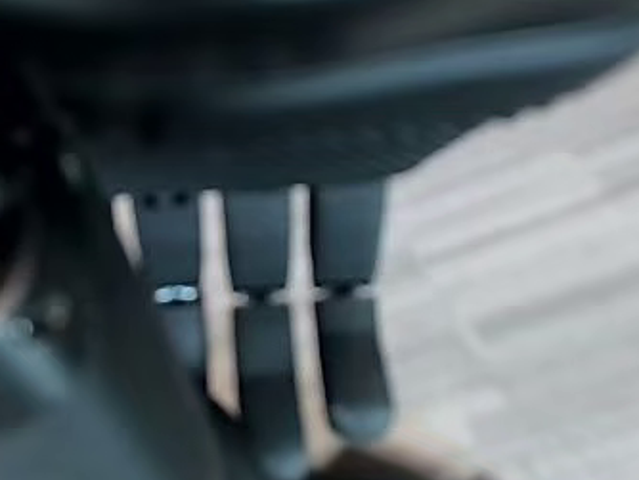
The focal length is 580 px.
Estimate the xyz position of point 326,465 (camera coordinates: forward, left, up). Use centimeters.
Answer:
(15.9, -0.2, -6.4)

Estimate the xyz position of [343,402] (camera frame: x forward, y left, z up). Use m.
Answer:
(0.134, -0.006, -0.038)

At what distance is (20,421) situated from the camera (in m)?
0.06

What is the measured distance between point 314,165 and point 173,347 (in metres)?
0.04

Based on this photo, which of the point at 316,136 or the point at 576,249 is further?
the point at 576,249

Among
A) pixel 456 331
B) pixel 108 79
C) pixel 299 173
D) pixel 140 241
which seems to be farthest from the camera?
pixel 456 331

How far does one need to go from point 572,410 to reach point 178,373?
2.464ft

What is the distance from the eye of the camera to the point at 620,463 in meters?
0.69

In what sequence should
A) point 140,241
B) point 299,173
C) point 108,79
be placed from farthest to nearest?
point 140,241, point 299,173, point 108,79

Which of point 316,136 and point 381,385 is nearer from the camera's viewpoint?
point 316,136

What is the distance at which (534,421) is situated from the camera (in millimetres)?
727

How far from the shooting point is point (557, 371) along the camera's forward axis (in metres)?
0.76

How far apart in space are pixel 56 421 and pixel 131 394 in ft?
0.03

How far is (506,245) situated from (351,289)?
2.457 ft

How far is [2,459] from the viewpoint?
0.198 feet

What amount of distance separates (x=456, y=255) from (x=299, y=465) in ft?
2.47

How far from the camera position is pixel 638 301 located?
78.6cm

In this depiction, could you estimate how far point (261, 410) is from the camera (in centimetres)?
13.7

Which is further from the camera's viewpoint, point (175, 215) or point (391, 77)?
point (175, 215)

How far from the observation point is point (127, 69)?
57 mm

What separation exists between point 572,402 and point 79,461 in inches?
30.20

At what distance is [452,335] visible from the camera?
2.617 ft

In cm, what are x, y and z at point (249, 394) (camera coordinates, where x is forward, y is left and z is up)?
(13.9, 1.7, -3.8)
